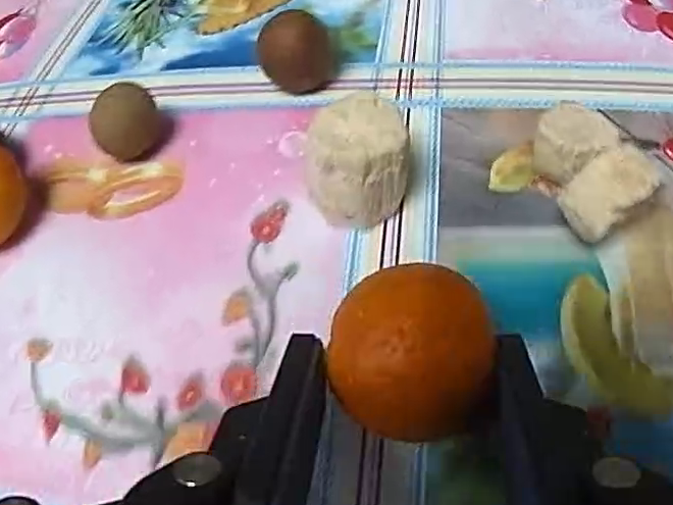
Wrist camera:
Compute the norm of the vector from the orange at (410, 342) to the brown fruit at (292, 47).
Answer:
Approx. 10.6 cm.
teleop here, will the brown fruit at (292, 47) fit between the pads at 0.94 cm open? Write 1 for yes and 0 for no.
Answer:
0
What is the depth value of the orange at (410, 342)?
Answer:
Approx. 10.2 cm.
